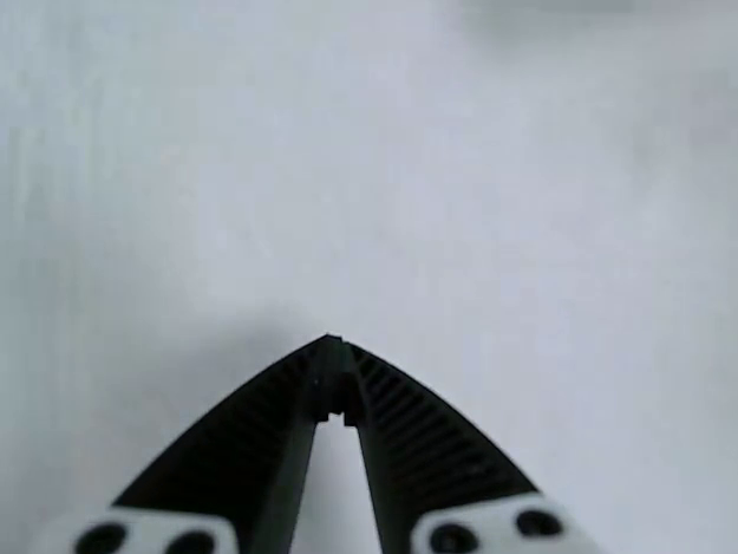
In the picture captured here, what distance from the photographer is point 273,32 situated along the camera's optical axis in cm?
18.1

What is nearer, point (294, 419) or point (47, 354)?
point (294, 419)

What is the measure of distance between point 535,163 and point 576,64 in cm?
3.4

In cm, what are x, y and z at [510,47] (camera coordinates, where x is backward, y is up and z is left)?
(-16.8, 7.2, -4.4)

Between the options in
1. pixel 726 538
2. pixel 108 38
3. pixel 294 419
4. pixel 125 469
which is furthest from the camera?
pixel 108 38

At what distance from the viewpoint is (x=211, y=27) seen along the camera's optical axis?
18.5 cm

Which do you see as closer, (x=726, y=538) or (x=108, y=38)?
(x=726, y=538)

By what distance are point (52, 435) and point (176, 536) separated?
0.117 meters

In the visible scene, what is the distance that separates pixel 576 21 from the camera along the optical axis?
167 mm

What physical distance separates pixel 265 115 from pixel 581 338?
120 mm

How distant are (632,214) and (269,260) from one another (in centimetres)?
10.8

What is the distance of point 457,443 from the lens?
0.096 metres

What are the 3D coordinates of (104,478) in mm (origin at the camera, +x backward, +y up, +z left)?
(-160, -60, 79)

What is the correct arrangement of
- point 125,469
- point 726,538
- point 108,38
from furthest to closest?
point 108,38 → point 125,469 → point 726,538

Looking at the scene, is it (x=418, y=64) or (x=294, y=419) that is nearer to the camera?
(x=294, y=419)

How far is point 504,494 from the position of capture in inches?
3.31

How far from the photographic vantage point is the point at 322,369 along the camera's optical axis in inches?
4.63

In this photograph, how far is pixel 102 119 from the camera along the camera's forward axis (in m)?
0.184

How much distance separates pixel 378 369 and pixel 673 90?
0.123 metres

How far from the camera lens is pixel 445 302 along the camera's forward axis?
15.6cm

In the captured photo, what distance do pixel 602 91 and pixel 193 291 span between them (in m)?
0.139

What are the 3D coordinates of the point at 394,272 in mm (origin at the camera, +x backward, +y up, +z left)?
(-160, 1, -8)

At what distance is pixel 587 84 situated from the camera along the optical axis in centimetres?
16.2
